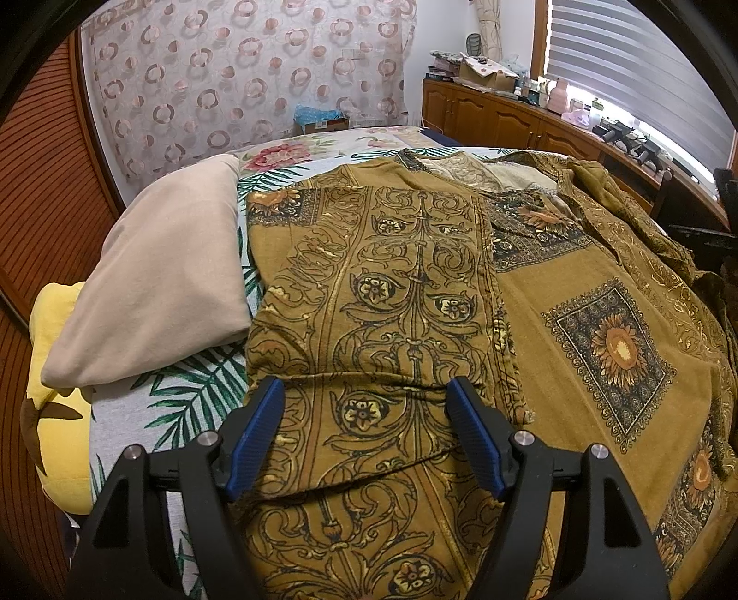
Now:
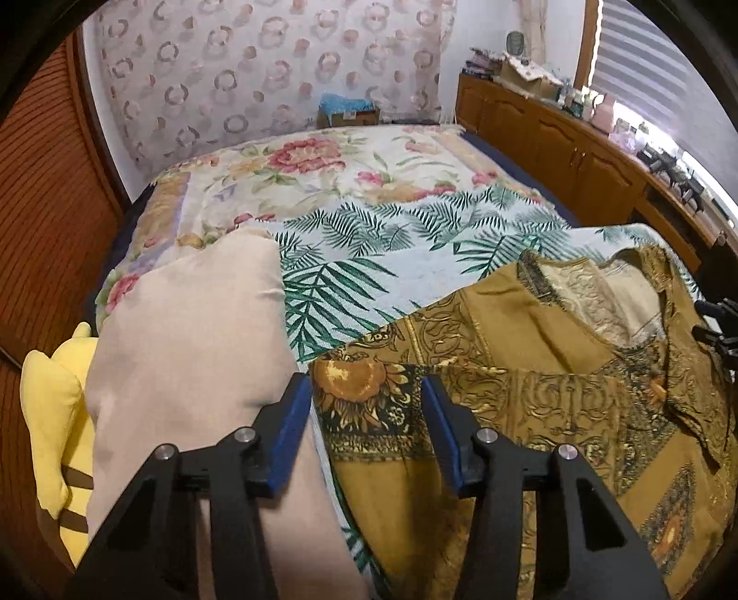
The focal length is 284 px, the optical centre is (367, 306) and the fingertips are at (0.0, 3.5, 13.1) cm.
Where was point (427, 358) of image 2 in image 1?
[314, 187]
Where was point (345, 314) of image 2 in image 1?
[273, 185]
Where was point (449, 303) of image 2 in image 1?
[336, 171]
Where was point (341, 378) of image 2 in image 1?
[261, 197]
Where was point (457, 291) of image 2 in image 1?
[342, 165]
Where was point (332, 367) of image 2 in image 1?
[257, 193]
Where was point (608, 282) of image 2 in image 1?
[484, 164]
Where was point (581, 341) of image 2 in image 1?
[446, 186]
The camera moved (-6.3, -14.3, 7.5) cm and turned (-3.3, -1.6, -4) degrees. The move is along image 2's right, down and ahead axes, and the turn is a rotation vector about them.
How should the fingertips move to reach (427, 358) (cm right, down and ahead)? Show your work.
Same point in image 1: (314, 187)
Lens distortion: too large to triangulate
Estimated depth: about 14.5 cm
Right of the camera = (x - centre x) * depth / focal length = (427 - 367) * 14.5 / 284 = 3.1 cm
Down from the camera = (y - centre y) * depth / focal length = (358 - 306) * 14.5 / 284 = 2.7 cm
Offset = (right, down, depth) - fingertips = (3.1, 2.7, 14.5) - (0.0, 3.5, 13.1) = (3.1, -0.8, 1.4) cm
Would the fingertips close on that exact spot? no
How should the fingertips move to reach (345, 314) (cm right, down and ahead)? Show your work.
Same point in image 1: (273, 185)
Lens distortion: too large to triangulate
Estimated depth: about 17.2 cm
Right of the camera = (x - centre x) * depth / focal length = (345 - 367) * 17.2 / 284 = -1.3 cm
Down from the camera = (y - centre y) * depth / focal length = (314 - 306) * 17.2 / 284 = 0.5 cm
Offset = (right, down, depth) - fingertips = (-1.3, 0.5, 17.2) - (0.0, 3.5, 13.1) = (-1.3, -3.0, 4.1) cm
Would the fingertips close on that exact spot? no
